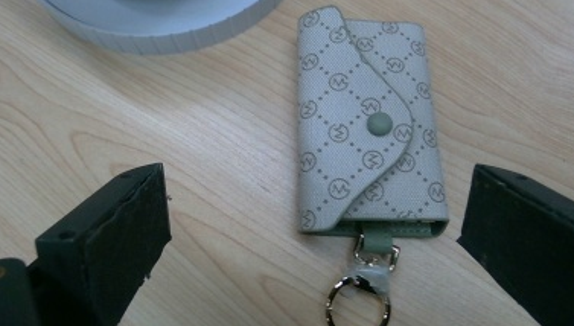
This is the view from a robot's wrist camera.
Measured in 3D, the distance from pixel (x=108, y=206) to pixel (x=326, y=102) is 4.0 in.
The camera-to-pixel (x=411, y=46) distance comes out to 6.3 in.
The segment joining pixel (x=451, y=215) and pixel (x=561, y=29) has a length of 5.1 in.
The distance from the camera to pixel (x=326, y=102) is 5.7 in.
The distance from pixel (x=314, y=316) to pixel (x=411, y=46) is 5.2 in.
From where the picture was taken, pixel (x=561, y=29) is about 7.3 in away.
